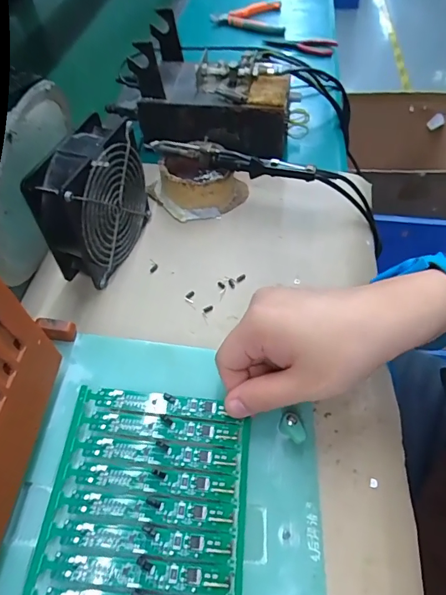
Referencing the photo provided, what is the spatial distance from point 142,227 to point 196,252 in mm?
72

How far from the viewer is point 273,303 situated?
0.937 ft

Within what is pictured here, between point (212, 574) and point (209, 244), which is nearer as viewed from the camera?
point (212, 574)

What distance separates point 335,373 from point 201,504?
0.118 m

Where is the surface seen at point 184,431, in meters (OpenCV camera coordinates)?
(-0.026, 0.092, 0.292)

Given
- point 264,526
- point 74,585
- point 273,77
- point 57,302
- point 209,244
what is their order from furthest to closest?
1. point 273,77
2. point 209,244
3. point 57,302
4. point 264,526
5. point 74,585

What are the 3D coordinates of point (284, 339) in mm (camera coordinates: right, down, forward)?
(39, 27, 271)

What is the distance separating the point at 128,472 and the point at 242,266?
22.3cm

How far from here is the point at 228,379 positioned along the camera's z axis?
301 mm

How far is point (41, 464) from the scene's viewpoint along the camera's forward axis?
0.279 meters

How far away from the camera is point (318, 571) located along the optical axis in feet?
0.858

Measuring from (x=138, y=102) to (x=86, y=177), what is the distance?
21.6cm

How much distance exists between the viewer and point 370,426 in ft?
1.066

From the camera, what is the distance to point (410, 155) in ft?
5.130

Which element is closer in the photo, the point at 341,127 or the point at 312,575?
the point at 312,575

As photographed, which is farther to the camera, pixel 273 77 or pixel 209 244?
pixel 273 77

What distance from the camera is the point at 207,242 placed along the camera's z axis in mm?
456

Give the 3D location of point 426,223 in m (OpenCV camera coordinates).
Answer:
(0.528, -0.191, 1.108)

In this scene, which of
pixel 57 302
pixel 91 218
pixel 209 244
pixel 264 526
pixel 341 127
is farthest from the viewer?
pixel 341 127

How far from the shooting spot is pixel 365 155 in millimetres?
1604

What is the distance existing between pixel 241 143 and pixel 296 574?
1.472ft

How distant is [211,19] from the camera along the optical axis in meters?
0.838

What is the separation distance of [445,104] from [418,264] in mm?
1336
